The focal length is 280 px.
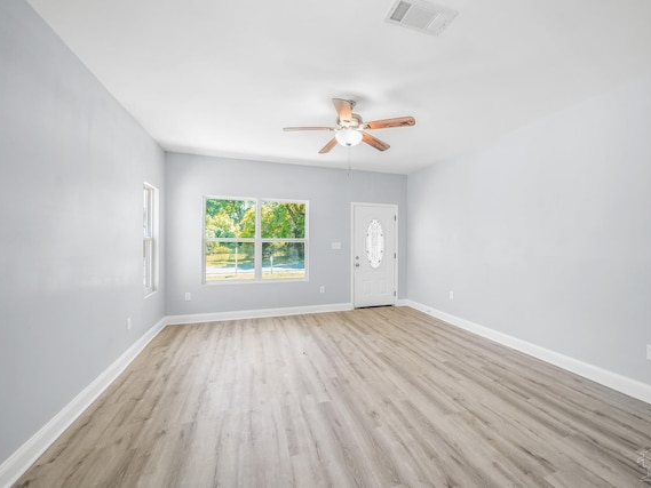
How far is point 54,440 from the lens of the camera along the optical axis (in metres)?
1.92

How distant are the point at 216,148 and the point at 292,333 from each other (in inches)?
116

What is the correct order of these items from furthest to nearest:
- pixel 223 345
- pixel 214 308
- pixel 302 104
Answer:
pixel 214 308 > pixel 223 345 > pixel 302 104

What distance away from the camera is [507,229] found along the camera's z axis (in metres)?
3.60

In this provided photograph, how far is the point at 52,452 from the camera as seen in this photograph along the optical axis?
182 centimetres

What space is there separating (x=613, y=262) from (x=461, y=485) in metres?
2.43

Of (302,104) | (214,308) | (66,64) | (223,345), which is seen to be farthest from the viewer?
(214,308)

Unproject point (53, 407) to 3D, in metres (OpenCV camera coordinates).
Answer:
(-1.79, 1.08, 1.94)

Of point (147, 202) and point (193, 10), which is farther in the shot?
point (147, 202)

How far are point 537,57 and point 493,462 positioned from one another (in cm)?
277

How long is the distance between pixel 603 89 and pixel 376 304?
4349 mm

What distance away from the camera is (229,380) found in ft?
8.99

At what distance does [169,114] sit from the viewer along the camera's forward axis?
10.5 ft

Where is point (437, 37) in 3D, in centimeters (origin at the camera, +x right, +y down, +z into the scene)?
(76, -140, 189)

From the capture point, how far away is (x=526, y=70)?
7.27 ft

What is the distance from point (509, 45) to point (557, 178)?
1.74 metres

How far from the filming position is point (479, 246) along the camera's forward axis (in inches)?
159

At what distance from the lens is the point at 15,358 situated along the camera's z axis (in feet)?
5.32

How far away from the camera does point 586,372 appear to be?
2.68m

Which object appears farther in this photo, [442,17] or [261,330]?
[261,330]

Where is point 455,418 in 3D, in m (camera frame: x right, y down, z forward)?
(0.96, 1.29, 2.06)

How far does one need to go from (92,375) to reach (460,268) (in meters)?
4.57

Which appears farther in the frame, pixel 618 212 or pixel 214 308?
pixel 214 308
